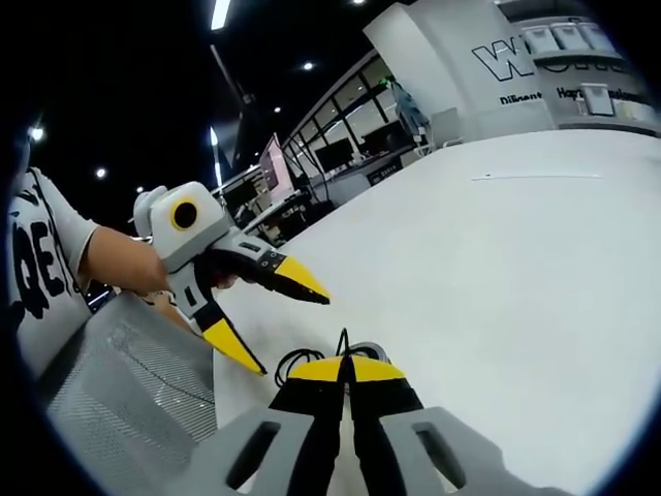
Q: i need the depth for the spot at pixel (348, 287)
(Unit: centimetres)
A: The spot at pixel (348, 287) sits about 27.8 cm away.
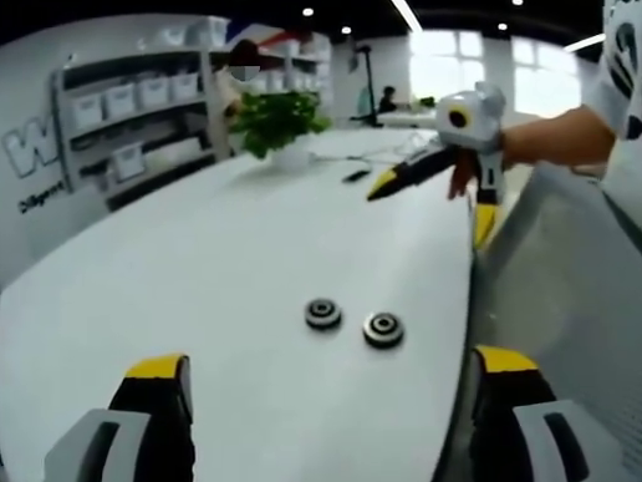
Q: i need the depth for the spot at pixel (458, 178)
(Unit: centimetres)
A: The spot at pixel (458, 178) sits about 31.9 cm away.
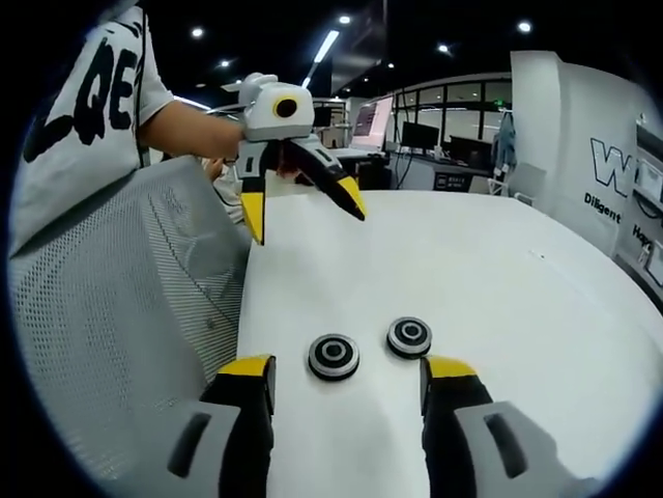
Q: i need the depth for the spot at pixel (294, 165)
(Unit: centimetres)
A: The spot at pixel (294, 165) sits about 24.9 cm away.
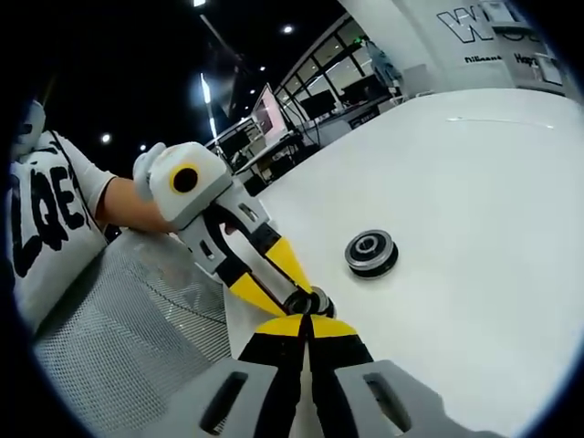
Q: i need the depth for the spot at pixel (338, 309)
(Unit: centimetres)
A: The spot at pixel (338, 309) sits about 14.3 cm away.
